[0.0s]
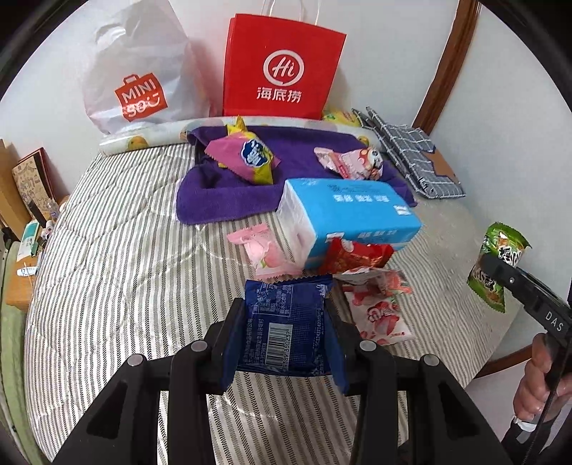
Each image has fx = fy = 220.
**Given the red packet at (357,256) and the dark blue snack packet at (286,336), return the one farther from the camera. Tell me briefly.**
Farther: the red packet

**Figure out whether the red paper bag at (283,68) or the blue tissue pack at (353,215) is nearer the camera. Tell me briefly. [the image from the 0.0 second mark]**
The blue tissue pack, by the look of it.

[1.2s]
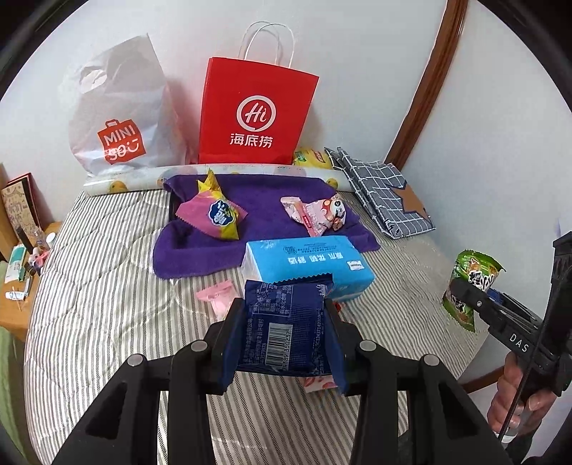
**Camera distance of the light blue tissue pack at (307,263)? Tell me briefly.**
258 millimetres from the camera.

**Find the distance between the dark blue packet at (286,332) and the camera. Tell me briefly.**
About 103 millimetres from the camera.

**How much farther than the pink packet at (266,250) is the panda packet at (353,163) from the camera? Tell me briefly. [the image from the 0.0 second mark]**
Close to 128 millimetres.

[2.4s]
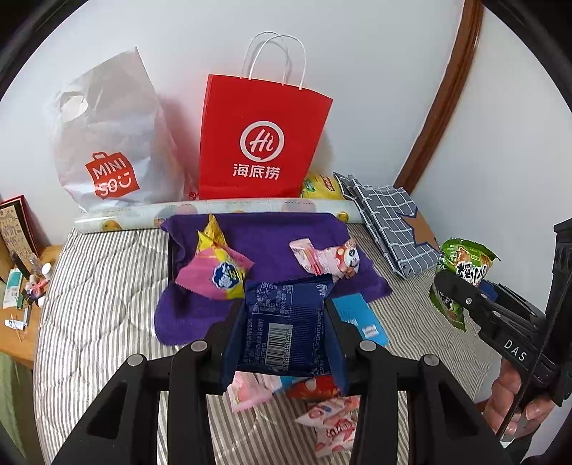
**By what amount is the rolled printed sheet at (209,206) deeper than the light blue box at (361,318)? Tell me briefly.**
By about 116 millimetres.

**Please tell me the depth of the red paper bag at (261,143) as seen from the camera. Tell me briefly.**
Its depth is about 380 millimetres.

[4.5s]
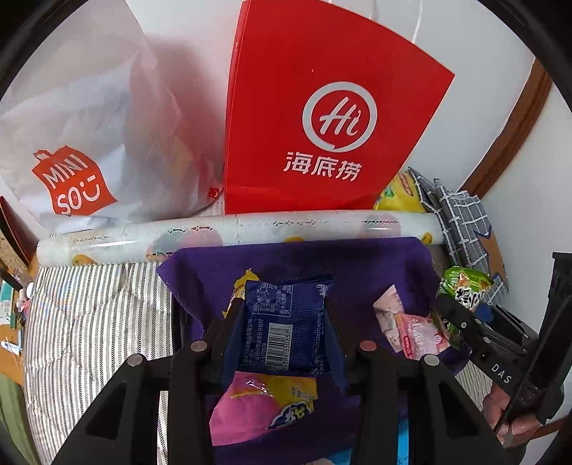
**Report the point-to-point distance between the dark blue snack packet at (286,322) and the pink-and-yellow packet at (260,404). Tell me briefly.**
Somewhere around 58 millimetres.

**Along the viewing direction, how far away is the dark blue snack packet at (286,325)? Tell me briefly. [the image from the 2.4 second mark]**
105 millimetres, roughly.

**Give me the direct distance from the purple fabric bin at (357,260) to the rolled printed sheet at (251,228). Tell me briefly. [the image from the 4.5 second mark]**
I get 142 millimetres.

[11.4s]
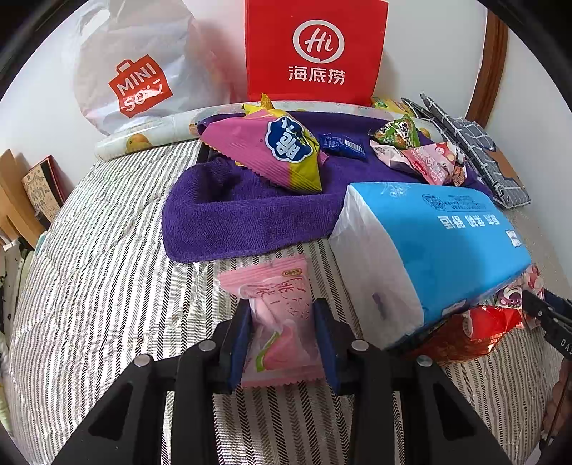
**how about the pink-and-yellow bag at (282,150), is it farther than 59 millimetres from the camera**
yes

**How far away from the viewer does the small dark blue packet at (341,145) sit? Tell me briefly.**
Looks like 230 millimetres.

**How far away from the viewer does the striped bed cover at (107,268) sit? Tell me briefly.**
The camera is 138 millimetres from the striped bed cover at (107,268).

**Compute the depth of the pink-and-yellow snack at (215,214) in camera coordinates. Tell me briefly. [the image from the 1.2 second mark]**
280 millimetres.

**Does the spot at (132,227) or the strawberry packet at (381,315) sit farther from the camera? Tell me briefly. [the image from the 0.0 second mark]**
The spot at (132,227) is deeper.

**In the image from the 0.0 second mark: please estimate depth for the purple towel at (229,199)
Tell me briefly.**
It's roughly 232 millimetres from the lens.

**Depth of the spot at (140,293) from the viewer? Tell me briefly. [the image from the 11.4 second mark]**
128 millimetres or so.

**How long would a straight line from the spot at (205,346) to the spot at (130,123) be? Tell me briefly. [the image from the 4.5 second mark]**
The distance is about 171 millimetres.

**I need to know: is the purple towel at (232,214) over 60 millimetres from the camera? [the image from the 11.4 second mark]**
yes

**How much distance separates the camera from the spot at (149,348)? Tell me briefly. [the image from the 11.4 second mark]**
105 millimetres.

